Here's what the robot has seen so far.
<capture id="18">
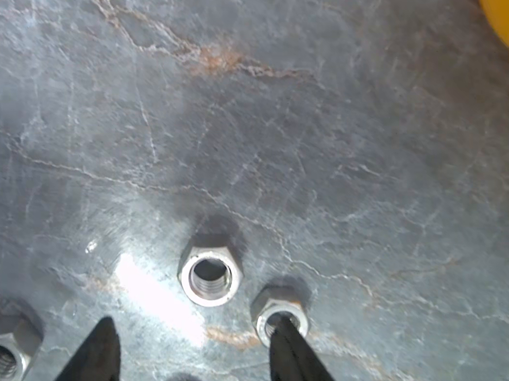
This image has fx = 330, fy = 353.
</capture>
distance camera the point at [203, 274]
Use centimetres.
13.9
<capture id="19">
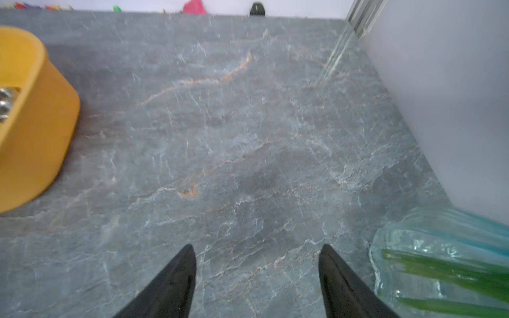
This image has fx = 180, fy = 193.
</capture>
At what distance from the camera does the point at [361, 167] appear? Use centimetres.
22.4
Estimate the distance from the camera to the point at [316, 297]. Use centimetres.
16.3
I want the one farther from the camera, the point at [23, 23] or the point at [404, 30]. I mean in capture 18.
point at [404, 30]
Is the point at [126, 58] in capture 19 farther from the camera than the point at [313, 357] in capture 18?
yes
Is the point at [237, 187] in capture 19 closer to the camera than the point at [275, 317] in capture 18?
no
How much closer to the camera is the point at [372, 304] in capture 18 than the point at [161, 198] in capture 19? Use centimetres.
2.8
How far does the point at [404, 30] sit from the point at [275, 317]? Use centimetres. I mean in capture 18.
11.4
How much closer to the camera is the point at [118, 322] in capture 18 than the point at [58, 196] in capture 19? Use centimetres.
3.3
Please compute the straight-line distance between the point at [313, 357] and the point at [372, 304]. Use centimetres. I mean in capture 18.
7.5
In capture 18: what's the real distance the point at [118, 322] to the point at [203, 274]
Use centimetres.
4.3
